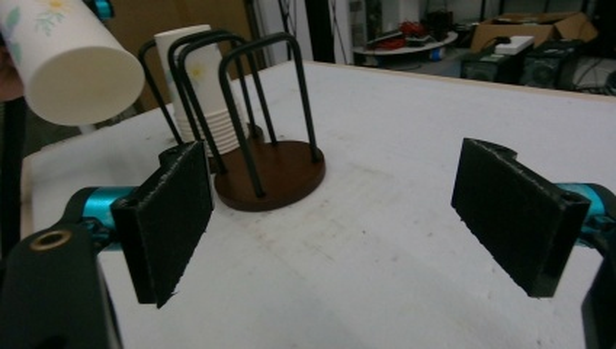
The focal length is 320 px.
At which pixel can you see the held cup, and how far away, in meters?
[69, 61], 0.184 meters

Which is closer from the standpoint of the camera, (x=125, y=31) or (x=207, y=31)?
(x=207, y=31)

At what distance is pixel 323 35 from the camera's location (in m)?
1.46

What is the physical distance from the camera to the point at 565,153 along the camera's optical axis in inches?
10.38

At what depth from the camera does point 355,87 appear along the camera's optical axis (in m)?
0.48

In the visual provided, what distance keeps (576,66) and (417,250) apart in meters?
1.68

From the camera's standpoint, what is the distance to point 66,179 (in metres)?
0.38

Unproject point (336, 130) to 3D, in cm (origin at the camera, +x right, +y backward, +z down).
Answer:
(3.3, -37.2, -5.1)

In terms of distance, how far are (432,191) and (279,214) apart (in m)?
0.12

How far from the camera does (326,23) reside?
4.710 feet

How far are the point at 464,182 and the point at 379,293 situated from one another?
0.344 feet

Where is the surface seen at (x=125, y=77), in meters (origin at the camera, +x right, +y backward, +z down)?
(-0.127, -0.218, -0.067)

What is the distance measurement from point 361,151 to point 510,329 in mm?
198

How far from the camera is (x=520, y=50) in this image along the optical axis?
4.371 ft

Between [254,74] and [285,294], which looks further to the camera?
[254,74]

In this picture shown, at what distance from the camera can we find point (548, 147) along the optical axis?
27.4 cm

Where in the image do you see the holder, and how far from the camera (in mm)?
[265,167], 302 mm

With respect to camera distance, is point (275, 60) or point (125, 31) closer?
point (125, 31)

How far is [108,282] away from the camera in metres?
0.23
